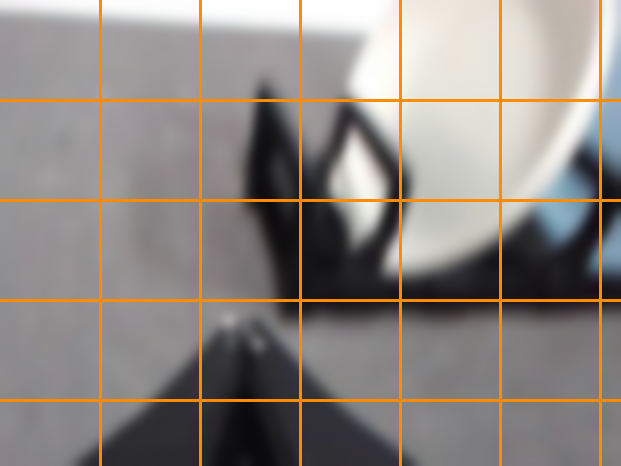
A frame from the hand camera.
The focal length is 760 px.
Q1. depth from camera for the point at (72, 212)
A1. The camera is separated from the point at (72, 212) by 43.4 centimeters.

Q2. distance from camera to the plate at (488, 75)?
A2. The distance between the lens and the plate at (488, 75) is 42.0 centimeters.

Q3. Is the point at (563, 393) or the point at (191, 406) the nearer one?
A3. Of the point at (191, 406) and the point at (563, 393), the one nearer the lens is the point at (191, 406).

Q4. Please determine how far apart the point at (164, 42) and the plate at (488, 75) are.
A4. As the crow flies, the point at (164, 42) to the plate at (488, 75) is 38.4 centimeters.

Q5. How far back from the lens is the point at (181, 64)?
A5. In camera coordinates, the point at (181, 64) has a depth of 66.7 centimeters.

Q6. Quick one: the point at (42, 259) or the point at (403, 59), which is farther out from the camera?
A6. As for the point at (403, 59) and the point at (42, 259), the farther away is the point at (403, 59).

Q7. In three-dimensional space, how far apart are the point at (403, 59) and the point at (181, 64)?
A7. The Euclidean distance from the point at (403, 59) to the point at (181, 64) measures 26.1 centimeters.

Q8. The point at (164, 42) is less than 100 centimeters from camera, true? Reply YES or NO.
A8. YES

